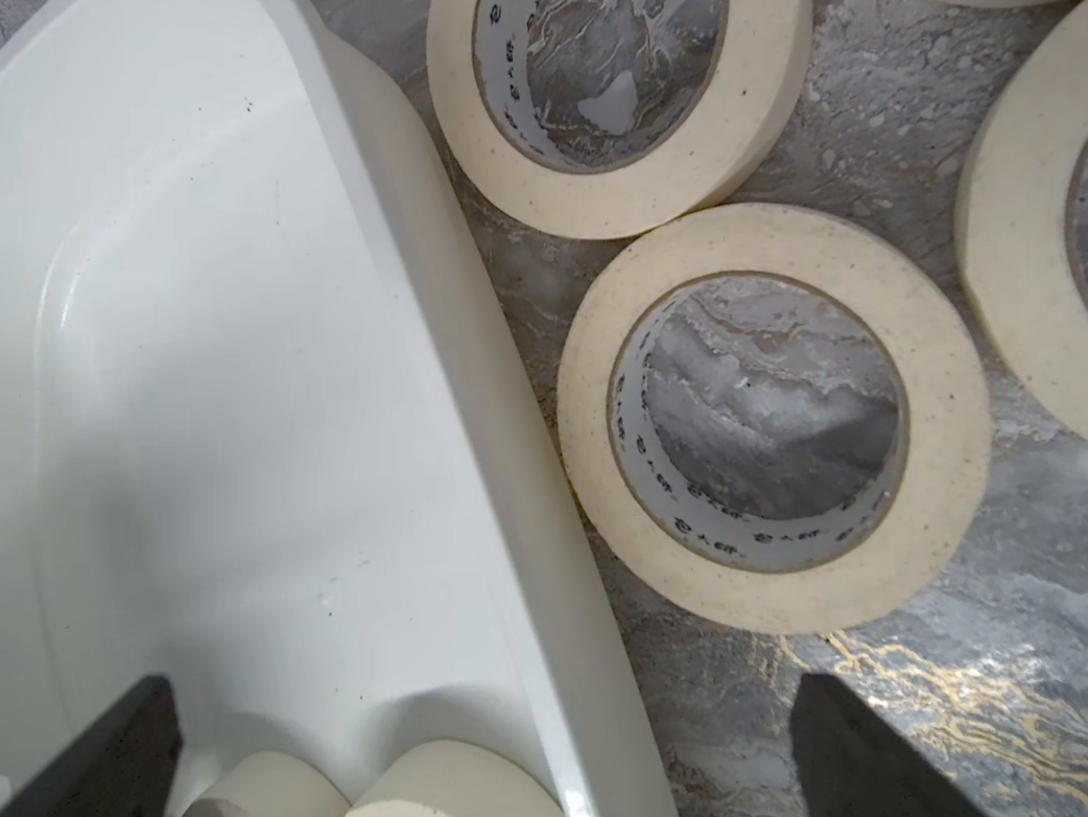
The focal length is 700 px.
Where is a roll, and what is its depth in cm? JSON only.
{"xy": [619, 8], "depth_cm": 23.8}
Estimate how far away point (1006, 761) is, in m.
0.206
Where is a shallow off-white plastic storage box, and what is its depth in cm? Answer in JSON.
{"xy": [222, 448], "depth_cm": 35.2}
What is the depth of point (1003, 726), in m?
0.206
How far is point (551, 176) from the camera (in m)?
0.218
